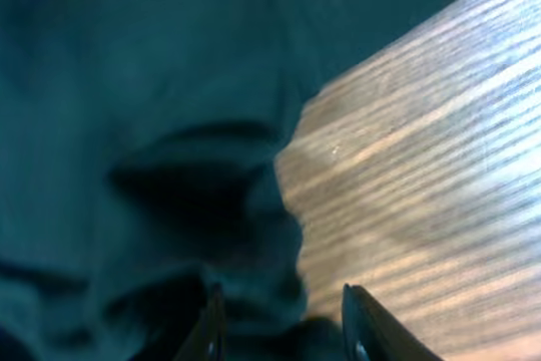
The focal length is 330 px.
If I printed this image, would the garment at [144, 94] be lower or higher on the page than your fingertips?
higher
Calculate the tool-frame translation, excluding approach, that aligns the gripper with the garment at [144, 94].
2.3 inches to the left and 1.9 inches up
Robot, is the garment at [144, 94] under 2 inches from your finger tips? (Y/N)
N
